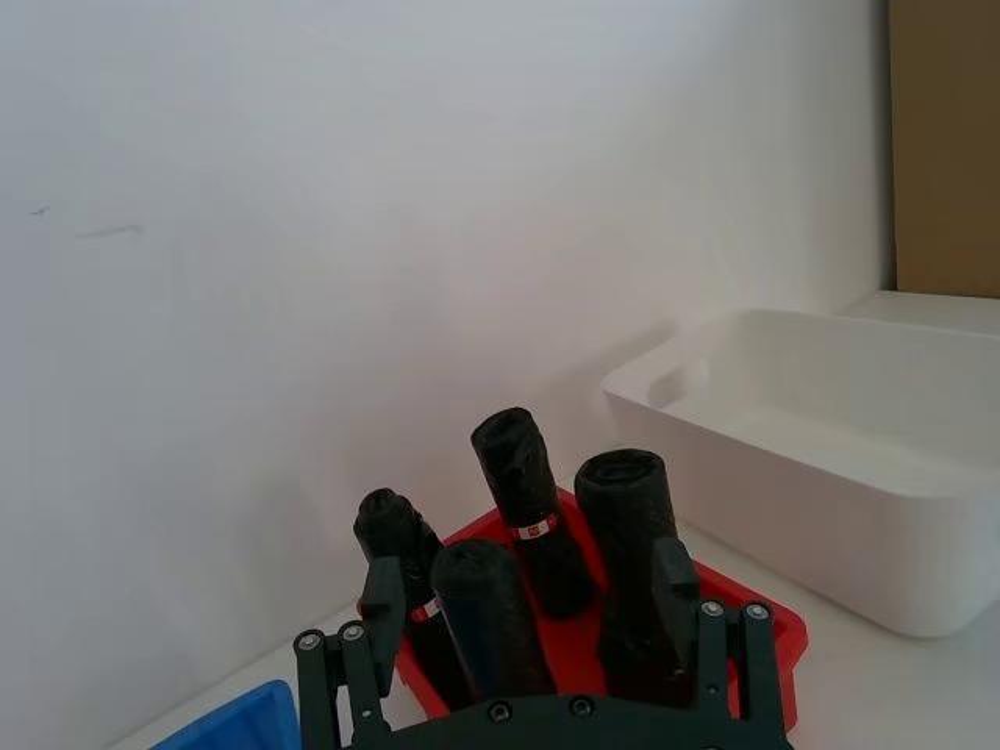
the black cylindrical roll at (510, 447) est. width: 0.038m
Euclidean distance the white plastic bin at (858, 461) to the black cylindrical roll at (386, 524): 0.406m
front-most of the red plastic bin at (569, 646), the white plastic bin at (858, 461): the red plastic bin
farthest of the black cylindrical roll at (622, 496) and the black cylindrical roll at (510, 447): the black cylindrical roll at (510, 447)
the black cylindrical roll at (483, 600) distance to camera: 0.275m
